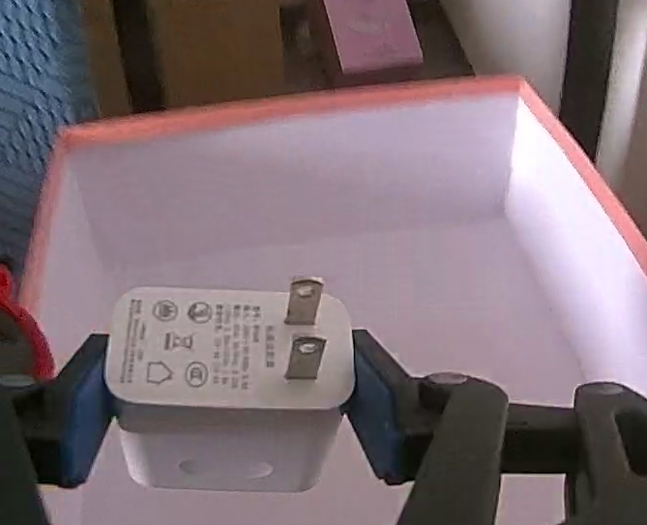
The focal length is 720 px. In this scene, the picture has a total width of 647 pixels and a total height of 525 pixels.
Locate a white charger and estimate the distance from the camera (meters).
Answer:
[228, 383], 0.114 meters

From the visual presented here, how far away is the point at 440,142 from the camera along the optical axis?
1.441 feet

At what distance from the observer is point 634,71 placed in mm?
487

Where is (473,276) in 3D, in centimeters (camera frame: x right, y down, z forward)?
(9.8, 1.0, 45.6)

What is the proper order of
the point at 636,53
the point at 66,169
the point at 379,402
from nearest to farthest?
the point at 379,402
the point at 66,169
the point at 636,53

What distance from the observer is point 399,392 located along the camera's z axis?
0.339 ft

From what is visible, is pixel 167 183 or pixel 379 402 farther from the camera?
pixel 167 183

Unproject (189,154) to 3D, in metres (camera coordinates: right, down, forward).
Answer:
(-0.081, -0.066, 0.423)

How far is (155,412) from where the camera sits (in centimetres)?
11.3

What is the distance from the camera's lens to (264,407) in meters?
0.113

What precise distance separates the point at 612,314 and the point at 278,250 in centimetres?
21.9

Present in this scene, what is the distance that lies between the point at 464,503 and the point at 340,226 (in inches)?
15.85

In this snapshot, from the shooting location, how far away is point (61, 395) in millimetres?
97

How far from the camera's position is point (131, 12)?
394mm

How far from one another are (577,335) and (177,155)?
0.266m

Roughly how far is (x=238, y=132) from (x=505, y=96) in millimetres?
167

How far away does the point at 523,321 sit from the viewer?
431 millimetres

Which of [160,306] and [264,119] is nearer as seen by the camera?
[160,306]
